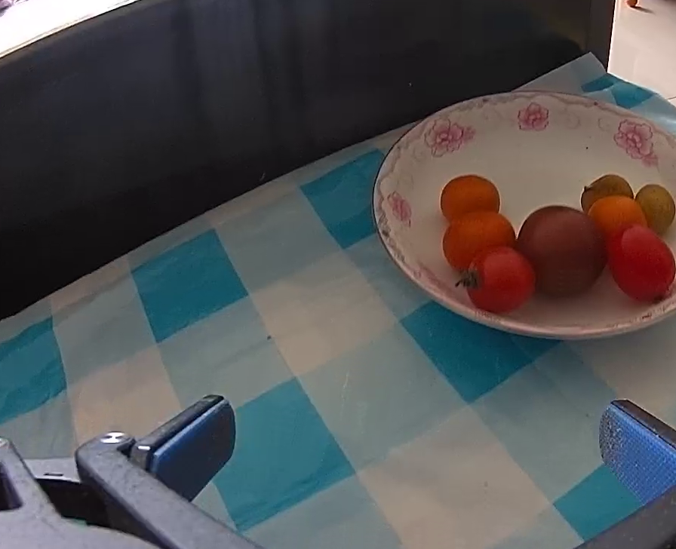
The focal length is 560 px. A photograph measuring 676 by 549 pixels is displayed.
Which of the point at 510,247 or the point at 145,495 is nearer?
the point at 145,495

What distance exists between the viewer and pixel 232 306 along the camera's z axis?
291mm

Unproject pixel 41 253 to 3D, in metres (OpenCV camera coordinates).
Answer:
(-0.191, -0.013, 0.325)

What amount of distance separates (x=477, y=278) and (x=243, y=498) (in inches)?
5.34

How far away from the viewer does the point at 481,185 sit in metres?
0.278

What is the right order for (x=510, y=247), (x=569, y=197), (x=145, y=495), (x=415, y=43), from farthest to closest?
(x=415, y=43) > (x=569, y=197) > (x=510, y=247) > (x=145, y=495)

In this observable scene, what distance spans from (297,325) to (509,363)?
10.4 centimetres

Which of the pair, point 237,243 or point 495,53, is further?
point 495,53

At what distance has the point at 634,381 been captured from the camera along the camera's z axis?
8.76 inches

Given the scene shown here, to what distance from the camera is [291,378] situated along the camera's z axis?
25.8 centimetres

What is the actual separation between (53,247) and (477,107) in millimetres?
279

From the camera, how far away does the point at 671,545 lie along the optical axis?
5.8cm

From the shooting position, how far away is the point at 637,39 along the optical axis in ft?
3.501

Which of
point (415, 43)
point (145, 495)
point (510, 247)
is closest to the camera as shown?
point (145, 495)

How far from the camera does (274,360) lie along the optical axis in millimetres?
266

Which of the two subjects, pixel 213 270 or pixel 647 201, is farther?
pixel 213 270

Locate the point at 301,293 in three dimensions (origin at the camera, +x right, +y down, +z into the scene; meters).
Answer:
(-0.019, 0.010, 0.290)

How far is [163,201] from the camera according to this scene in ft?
1.097

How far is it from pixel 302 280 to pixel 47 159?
16.6 centimetres

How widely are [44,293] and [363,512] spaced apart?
256mm

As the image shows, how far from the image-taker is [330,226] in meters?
0.318

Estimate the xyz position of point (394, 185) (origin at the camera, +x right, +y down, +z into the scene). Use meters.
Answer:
(0.029, -0.047, 0.293)

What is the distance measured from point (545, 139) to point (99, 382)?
292 millimetres
